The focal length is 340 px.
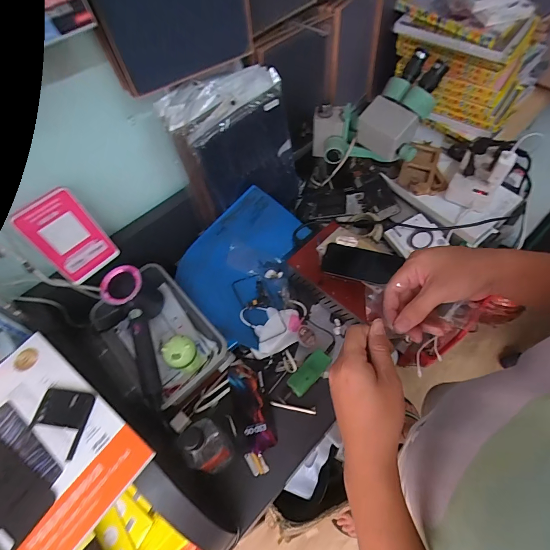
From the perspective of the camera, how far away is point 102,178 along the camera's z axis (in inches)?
25.71

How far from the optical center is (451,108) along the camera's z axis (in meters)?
0.885

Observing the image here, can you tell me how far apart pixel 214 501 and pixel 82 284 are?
45.0 cm

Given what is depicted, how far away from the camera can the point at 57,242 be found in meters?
0.575

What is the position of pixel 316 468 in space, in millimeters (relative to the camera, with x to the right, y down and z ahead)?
(132, 604, 1057)

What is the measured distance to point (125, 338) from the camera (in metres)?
0.682

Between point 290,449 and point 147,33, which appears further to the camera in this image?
point 147,33

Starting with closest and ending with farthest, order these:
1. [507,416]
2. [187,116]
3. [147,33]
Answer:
1. [507,416]
2. [187,116]
3. [147,33]

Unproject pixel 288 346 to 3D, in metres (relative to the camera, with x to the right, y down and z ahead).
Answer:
(0.028, 0.145, 0.690)

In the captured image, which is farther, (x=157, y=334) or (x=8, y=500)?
(x=157, y=334)

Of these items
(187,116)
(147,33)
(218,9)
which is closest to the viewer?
(187,116)

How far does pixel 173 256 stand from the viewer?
31.10 inches

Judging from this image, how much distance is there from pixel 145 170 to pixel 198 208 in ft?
0.406

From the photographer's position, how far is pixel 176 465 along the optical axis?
1.874 feet

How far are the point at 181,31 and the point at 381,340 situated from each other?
2.572ft

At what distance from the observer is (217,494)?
587 mm

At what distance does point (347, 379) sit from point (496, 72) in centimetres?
83.5

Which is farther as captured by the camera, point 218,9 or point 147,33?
point 147,33

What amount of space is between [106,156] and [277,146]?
0.343 m

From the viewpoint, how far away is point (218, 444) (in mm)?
612

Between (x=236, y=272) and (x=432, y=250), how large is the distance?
17.90 inches

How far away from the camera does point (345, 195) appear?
896mm

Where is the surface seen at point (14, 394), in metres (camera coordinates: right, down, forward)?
(-0.359, 0.165, 0.477)
